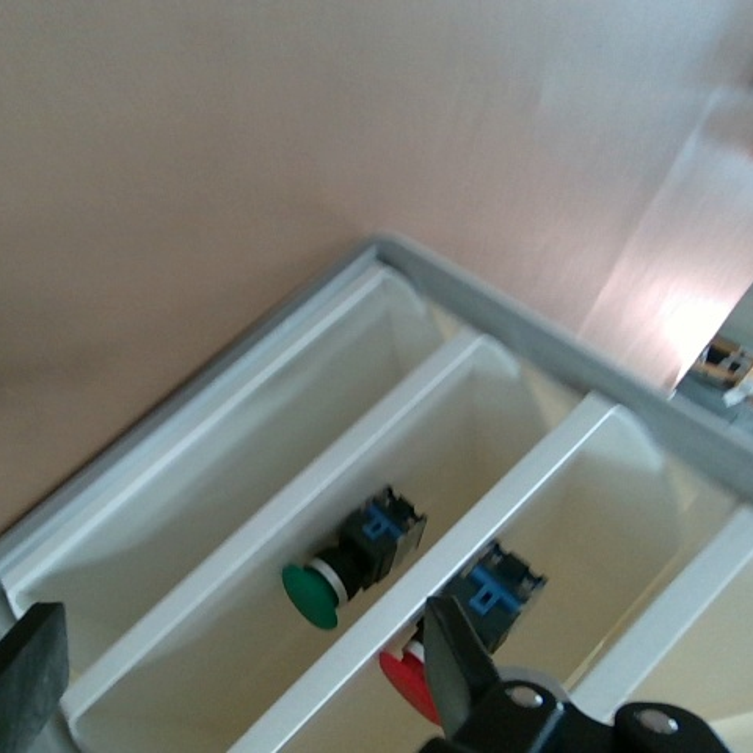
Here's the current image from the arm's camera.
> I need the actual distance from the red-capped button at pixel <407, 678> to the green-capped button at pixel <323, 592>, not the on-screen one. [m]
About 0.061 metres
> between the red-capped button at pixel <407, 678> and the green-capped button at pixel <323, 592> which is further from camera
The green-capped button
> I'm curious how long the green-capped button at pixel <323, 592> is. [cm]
About 3.9 centimetres
